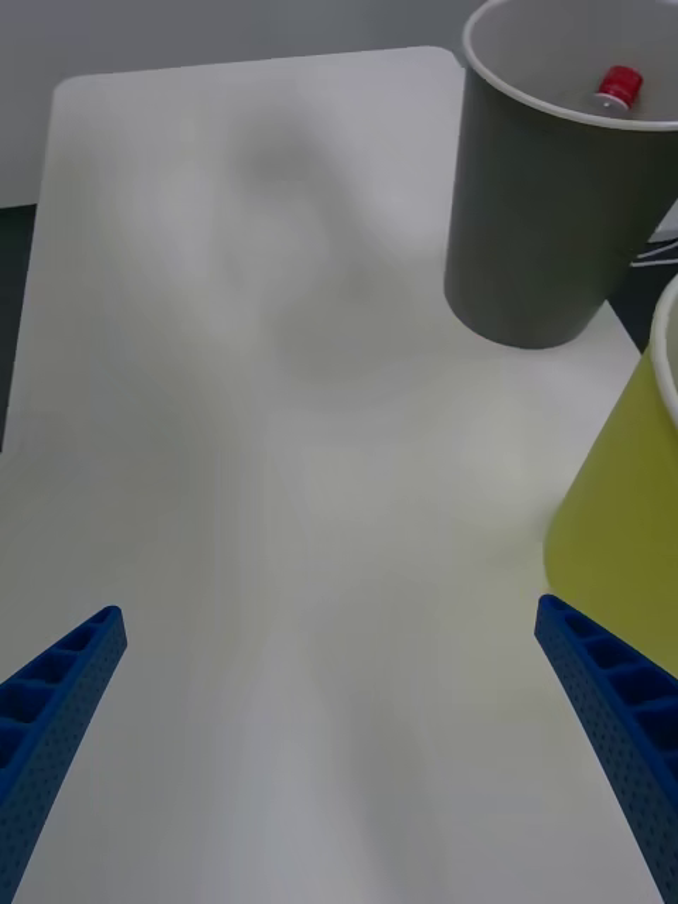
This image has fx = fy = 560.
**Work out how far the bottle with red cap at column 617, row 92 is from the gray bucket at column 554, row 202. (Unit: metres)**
0.157

